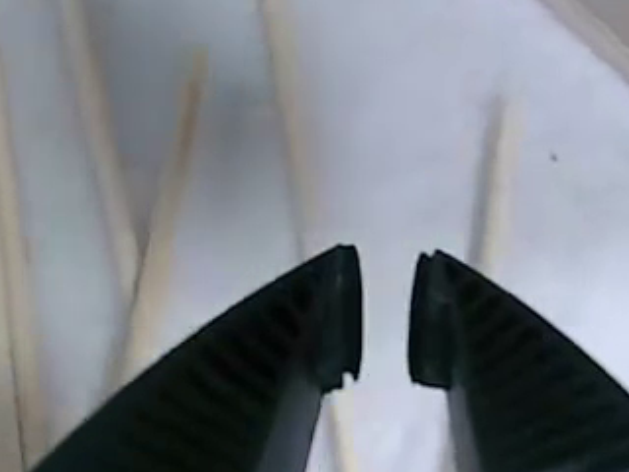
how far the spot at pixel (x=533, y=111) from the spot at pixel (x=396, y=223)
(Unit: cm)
About 4.5 centimeters apart.
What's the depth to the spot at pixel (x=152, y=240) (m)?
0.219 meters or so.
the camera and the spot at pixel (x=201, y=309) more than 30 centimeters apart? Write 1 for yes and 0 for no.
0
